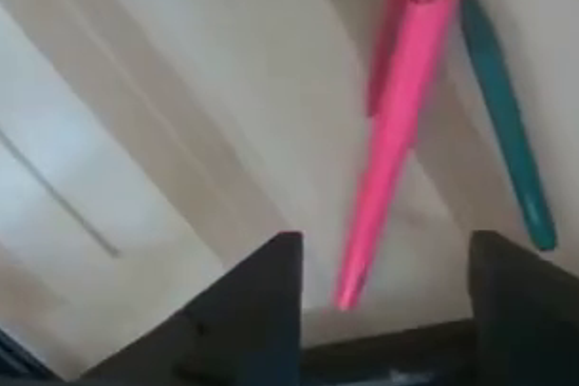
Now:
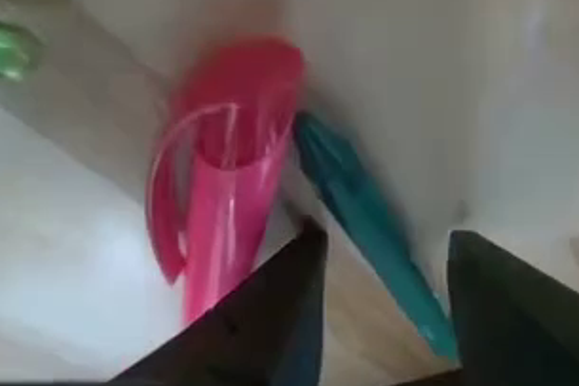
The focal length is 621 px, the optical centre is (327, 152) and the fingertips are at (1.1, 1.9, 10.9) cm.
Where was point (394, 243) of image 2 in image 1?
[509, 98]
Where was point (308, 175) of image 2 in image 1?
[461, 29]
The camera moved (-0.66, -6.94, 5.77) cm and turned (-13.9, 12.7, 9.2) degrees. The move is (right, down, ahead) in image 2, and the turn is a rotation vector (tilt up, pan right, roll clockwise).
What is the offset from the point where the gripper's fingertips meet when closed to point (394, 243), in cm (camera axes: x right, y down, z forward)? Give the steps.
Match in image 1: (509, 98)
Lens distortion: small
With the camera's turn undone = (509, 98) rotated by (13.9, -12.7, -9.2) degrees = (349, -74)
Parallax in y = -74 - 243 = -317 px
Pixels from centre = -74 - 152 = -226 px
Depth = (focal length × move down - pixels from centre × move ahead) / parallax = (621 × (-6.94) - (-226) × 5.77) / (-317) = (-4309.74 - (-1304.02)) / (-317) = -3005.72 / (-317) = 9.5 cm
Right of the camera = (x - centre x) × depth / focal length = (394 - 327) × 9.5 / 621 = 1.0 cm
Down from the camera = (y - centre y) × depth / focal length = (243 - 152) × 9.5 / 621 = 1.4 cm
Offset = (right, down, depth) - fingertips = (1.0, 1.4, 9.5) - (1.1, 1.9, 10.9) = (-0.1, -0.5, -1.4) cm
Between the fingers? yes
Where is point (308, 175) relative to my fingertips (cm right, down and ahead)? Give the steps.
Match in image 1: (461, 29)
Lens distortion: small
With the camera's turn undone = (461, 29) rotated by (13.9, -12.7, -9.2) degrees = (291, -145)
Parallax in y = -145 - 175 = -320 px
Pixels from centre = -145 - 152 = -297 px
Depth = (focal length × move down - pixels from centre × move ahead) / parallax = (621 × (-6.94) - (-297) × 5.77) / (-320) = (-4309.74 - (-1713.69)) / (-320) = -2596.05 / (-320) = 8.1 cm
Right of the camera = (x - centre x) × depth / focal length = (308 - 327) × 8.1 / 621 = -0.2 cm
Down from the camera = (y - centre y) × depth / focal length = (175 - 152) × 8.1 / 621 = 0.3 cm
Offset = (right, down, depth) - fingertips = (-0.2, 0.3, 8.1) - (1.1, 1.9, 10.9) = (-1.3, -1.6, -2.8) cm
Between the fingers? no
